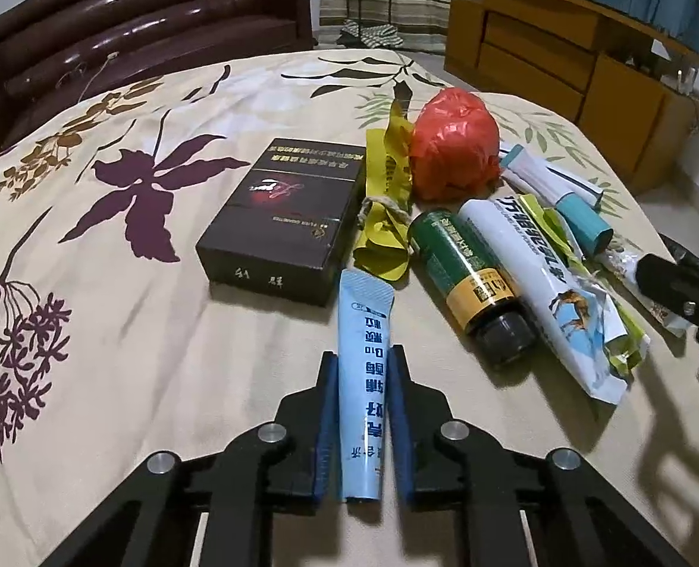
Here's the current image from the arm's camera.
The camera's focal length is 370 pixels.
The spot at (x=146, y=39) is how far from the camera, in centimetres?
148.0 centimetres.
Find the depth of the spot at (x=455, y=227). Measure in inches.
5.6 inches.
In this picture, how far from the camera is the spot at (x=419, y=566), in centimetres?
8.5 centimetres.
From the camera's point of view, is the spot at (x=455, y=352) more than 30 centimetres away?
No.
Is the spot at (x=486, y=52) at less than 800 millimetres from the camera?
No.
